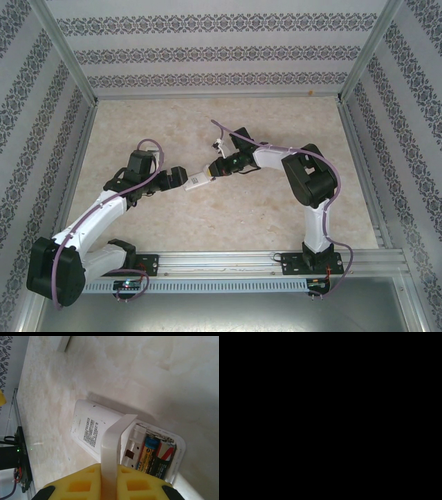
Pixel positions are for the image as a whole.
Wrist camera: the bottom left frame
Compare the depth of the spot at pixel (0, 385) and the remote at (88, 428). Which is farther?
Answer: The spot at pixel (0, 385)
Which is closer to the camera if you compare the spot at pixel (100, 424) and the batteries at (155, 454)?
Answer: The batteries at (155, 454)
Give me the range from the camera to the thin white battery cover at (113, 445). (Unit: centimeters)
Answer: Approximately 7.1cm
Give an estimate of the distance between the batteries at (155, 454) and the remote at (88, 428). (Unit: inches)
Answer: Approximately 3.0in
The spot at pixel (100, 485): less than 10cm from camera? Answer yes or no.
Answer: Yes
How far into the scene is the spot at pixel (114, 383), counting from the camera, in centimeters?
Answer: Approximately 14.9cm
